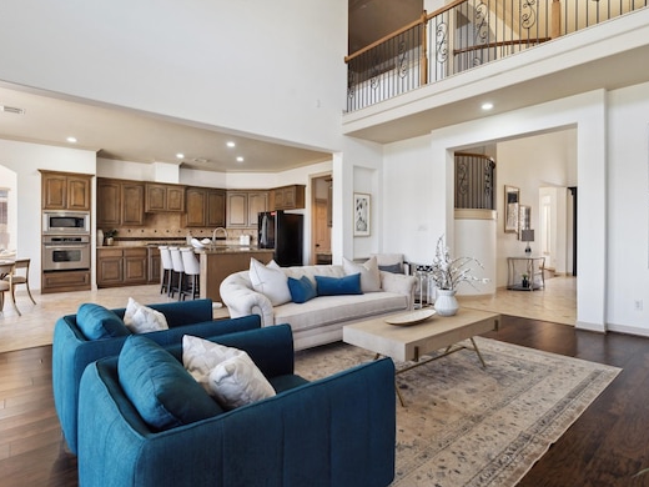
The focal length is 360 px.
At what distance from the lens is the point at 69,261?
765 cm

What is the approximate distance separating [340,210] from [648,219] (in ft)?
13.7

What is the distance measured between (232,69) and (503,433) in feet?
16.6

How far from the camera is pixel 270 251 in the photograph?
6772 mm

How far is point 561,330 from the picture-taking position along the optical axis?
14.1ft

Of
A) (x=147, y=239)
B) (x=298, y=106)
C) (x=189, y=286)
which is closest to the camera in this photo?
(x=298, y=106)

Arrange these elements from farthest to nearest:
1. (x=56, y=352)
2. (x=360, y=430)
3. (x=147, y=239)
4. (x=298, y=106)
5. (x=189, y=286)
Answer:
(x=147, y=239) > (x=189, y=286) > (x=298, y=106) > (x=56, y=352) > (x=360, y=430)

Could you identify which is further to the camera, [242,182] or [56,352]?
[242,182]

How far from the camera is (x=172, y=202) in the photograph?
362 inches

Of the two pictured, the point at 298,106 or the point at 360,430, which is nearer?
the point at 360,430

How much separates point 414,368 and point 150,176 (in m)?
8.43

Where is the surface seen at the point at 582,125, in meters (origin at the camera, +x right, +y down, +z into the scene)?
(3.22, -1.47, 4.30)

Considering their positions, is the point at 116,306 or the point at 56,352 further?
the point at 116,306

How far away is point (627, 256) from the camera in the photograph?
4.16m

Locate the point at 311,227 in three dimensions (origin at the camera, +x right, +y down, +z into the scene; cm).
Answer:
(-31, -40, 900)

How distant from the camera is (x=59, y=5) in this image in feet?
12.4

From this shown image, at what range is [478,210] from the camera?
21.7 feet

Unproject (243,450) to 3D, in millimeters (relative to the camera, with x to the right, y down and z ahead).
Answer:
(-230, 595, 1074)

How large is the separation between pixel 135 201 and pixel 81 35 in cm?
541

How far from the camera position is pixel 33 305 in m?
6.12

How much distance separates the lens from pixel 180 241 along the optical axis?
9756mm

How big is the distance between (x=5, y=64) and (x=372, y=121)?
14.2 ft

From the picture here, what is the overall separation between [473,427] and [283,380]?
1.22 metres
